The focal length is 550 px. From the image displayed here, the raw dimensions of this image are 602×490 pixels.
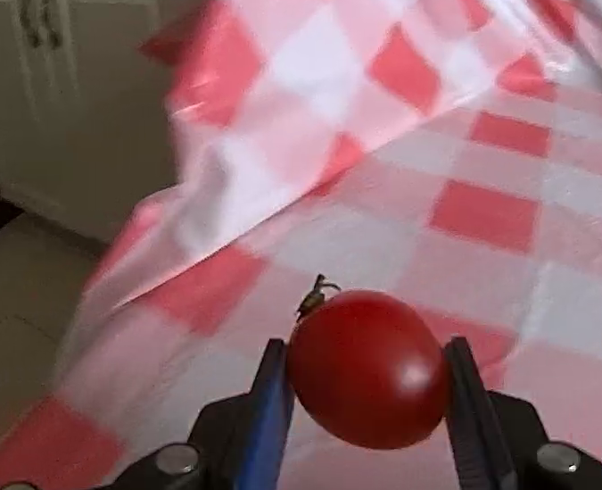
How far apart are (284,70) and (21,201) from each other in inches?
49.37

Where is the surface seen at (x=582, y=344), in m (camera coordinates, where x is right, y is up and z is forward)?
(0.119, -0.044, 0.210)

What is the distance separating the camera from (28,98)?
1.042m

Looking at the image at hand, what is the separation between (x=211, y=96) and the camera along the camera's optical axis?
0.248m

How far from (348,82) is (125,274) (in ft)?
0.559

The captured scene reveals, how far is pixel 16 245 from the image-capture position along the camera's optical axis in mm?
1343

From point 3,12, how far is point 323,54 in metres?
0.953

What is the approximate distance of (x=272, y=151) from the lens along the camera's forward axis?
26.4cm

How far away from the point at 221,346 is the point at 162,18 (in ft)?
2.255

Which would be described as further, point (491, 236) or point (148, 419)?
point (491, 236)

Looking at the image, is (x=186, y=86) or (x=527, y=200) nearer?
(x=186, y=86)

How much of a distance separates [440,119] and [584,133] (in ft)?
0.380

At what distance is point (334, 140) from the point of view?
29.7cm

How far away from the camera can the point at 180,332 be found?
0.220m

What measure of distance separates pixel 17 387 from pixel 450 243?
1020 millimetres

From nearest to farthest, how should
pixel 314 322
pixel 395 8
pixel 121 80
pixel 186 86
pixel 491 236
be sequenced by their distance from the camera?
1. pixel 314 322
2. pixel 186 86
3. pixel 491 236
4. pixel 395 8
5. pixel 121 80

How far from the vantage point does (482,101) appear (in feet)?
1.338

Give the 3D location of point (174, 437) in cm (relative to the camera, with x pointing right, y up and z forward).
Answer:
(-4.5, -6.7, 18.1)

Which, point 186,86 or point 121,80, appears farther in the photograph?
point 121,80

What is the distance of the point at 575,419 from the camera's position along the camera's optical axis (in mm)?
181

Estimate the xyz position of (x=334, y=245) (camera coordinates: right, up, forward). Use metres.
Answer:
(0.016, 0.000, 0.264)

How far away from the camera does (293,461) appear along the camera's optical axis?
0.175 m

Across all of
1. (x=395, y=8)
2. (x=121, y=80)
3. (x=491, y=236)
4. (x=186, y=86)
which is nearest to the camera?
(x=186, y=86)
